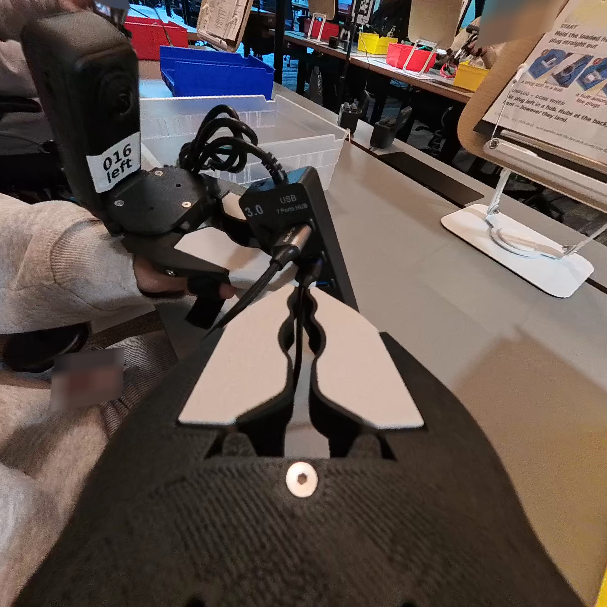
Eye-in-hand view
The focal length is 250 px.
### The spot at [39, 143] vs the spot at [61, 44], which is nearer the lens? Answer in a sentence.
The nearer one is the spot at [61, 44].

### camera-to-spot at [277, 45] minus camera-to-spot at [537, 354]? Tell me briefly.
Just about 100.4 cm.

### What is the distance between the camera and the spot at [195, 316]? Tell me briefly.
20.1 cm.

### Please tell me the depth of the spot at [47, 440] as seen from the camera. Tell me briefly.
About 20.5 cm from the camera.

### Guess how far the spot at [328, 77] is from the lens. Answer in a sentence.
It's roughly 250.6 cm from the lens.

### I'm wondering how far the spot at [195, 316] is from the spot at [39, 143]. Answer in a sentence.
They're about 100.8 cm apart.

